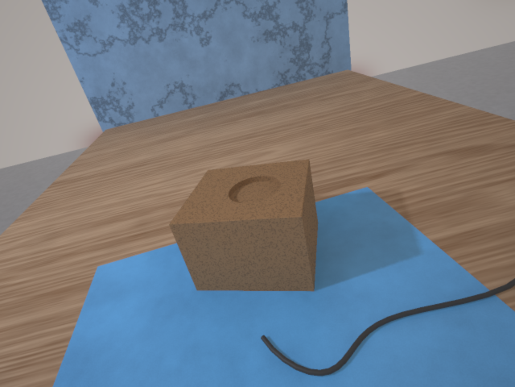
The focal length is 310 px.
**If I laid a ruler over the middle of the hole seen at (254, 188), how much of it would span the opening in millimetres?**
49

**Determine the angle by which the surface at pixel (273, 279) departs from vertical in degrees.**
0

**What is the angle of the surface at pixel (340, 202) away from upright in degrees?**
90

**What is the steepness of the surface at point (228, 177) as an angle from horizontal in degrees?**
0

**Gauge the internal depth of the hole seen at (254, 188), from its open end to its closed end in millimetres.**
6

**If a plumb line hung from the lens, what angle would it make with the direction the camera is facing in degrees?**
61

